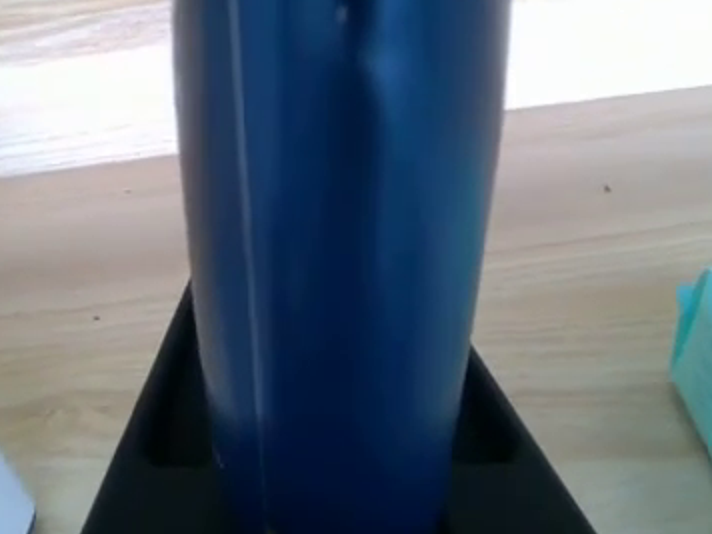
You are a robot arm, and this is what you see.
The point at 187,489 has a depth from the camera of 0.071 metres.
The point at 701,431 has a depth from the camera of 0.237 metres.
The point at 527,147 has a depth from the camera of 0.420 metres.
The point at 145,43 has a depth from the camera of 0.378 metres.
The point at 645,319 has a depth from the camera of 0.301 metres.
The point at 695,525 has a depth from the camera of 0.224 metres.
